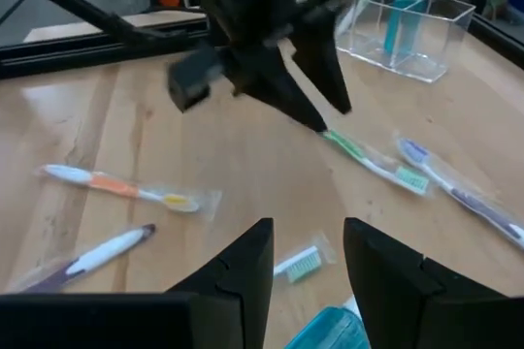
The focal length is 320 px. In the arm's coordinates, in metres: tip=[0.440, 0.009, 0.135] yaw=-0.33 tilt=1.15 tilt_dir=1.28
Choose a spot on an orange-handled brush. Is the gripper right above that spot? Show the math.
Orange-handled brush: at (126, 187)
Going straight down, the gripper lands at: (313, 342)
Offset right in the picture ≈ -0.167 m
Offset up in the picture ≈ 0.138 m
Picture right, in the arm's axes = (cos(yaw), sin(yaw)) = (cos(-0.33), sin(-0.33)) = (0.946, -0.324)
Picture up, in the arm's axes = (-sin(yaw), cos(yaw)) = (0.324, 0.946)
Move = offset right × picture right + offset up × picture up = -0.167 × (0.946, -0.324) + 0.138 × (0.324, 0.946) = (-0.113, 0.185) m
Target = tip + move = (0.440, 0.009) + (-0.113, 0.185) = (0.327, 0.194) m
Distance to move = √((-0.113)² + 0.185²) = 0.217 m
Lined up (within 0.02 m)? 0.217 ≥ 0.02, so no
